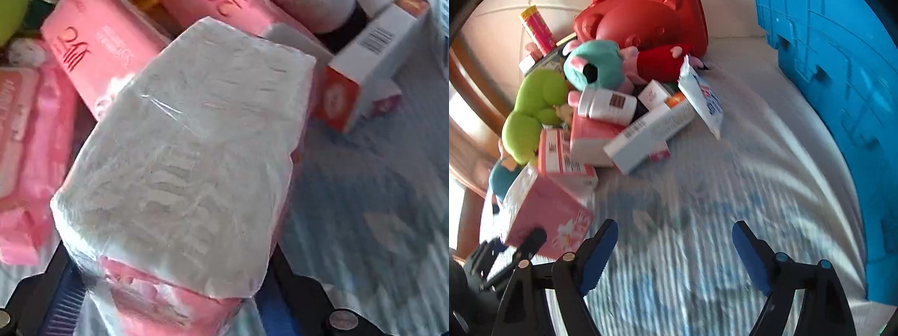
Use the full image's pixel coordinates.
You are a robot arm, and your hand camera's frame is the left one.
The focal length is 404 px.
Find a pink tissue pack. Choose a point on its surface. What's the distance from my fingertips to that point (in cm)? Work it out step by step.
Where the fingertips would meet: at (170, 242), depth ≈ 13.1 cm
Pink tissue pack: at (185, 162), depth ≈ 9.5 cm
Forward = object depth - fingertip depth = 9.5 - 13.1 = -3.6 cm
Right of the fingertips ≈ 0.4 cm
Down from the fingertips ≈ -2.9 cm
Straight-line distance = √(forward² + right² + down²) = √((-3.6)² + 0.4² + (-2.9)²) = 4.6 cm
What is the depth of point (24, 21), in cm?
25.6
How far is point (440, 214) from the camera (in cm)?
20.8
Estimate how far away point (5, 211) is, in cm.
20.0
